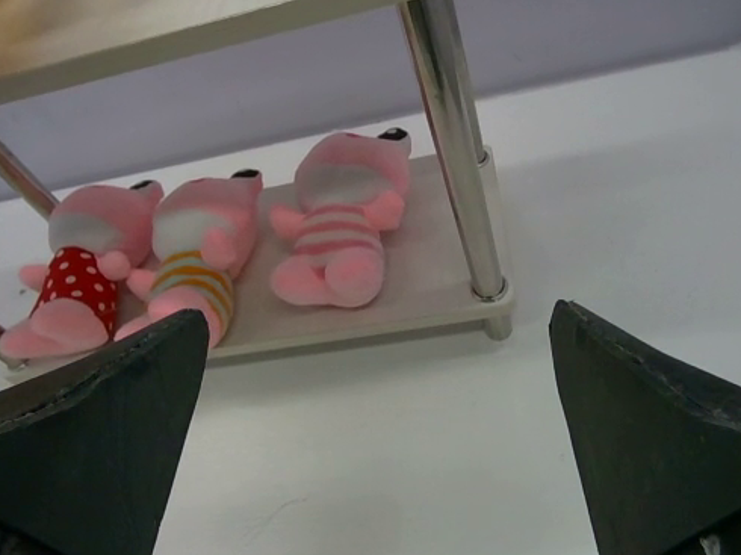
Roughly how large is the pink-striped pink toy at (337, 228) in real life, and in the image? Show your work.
Real span: about 15.3 cm
Endpoints: (333, 305), (343, 133)
Span in the image = sqrt((343 - 333)^2 + (305 - 133)^2) = 172 px
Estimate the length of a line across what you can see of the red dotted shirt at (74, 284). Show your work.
Real span: about 6.2 cm
Endpoints: (47, 276), (116, 297)
Span in the image = sqrt((116 - 47)^2 + (297 - 276)^2) = 72 px
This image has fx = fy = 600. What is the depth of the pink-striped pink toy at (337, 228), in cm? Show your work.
Depth = focal length * real span / span in the image = 600 * 15.3 / 172 = 53.4 cm
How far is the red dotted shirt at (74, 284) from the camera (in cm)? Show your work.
Depth = focal length * real span / span in the image = 600 * 6.2 / 72 = 51.7 cm
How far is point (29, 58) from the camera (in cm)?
32.4
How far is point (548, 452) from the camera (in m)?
0.459
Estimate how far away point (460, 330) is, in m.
0.550
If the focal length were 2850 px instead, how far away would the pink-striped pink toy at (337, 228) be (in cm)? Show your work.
Depth = focal length * real span / span in the image = 2850 * 15.3 / 172 = 253.5 cm
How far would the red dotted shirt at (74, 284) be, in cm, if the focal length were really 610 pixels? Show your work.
Depth = focal length * real span / span in the image = 610 * 6.2 / 72 = 52.5 cm
